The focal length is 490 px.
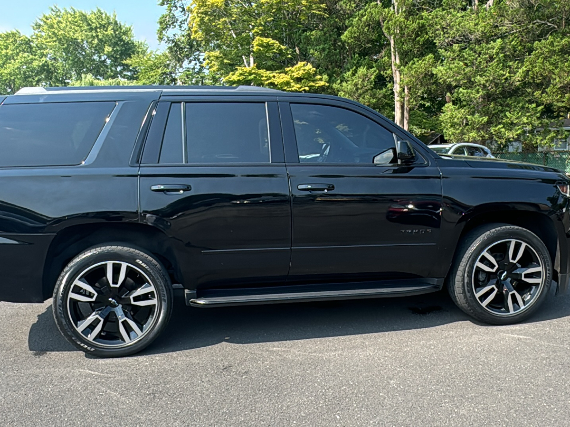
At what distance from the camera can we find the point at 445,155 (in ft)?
14.4

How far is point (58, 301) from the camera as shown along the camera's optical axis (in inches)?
133

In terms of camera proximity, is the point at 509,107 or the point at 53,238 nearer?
the point at 53,238

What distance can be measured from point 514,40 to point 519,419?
20915 mm

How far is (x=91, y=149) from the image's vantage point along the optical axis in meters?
3.51

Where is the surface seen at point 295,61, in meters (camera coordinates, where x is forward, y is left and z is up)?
(30.32, -0.66, 9.50)

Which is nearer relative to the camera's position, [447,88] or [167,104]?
[167,104]

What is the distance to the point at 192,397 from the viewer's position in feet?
9.52

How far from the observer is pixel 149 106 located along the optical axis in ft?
12.0

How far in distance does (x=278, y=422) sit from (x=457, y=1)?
78.6ft

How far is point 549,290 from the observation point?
4.38 m

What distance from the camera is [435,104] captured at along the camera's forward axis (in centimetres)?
2795

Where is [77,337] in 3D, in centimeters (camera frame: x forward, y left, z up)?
(341, 147, -88)

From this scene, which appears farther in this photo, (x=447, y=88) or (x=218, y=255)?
(x=447, y=88)

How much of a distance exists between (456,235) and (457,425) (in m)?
1.71

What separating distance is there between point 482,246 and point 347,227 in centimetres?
111

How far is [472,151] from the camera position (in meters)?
17.4

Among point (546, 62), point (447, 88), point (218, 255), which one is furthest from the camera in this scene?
point (447, 88)

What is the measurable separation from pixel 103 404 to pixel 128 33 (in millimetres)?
63630

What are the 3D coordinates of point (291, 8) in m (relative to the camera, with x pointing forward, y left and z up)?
(27.64, -0.36, 11.69)

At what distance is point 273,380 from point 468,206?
80.9 inches

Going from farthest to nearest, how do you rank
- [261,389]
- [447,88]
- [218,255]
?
[447,88] > [218,255] > [261,389]

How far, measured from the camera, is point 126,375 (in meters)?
3.22
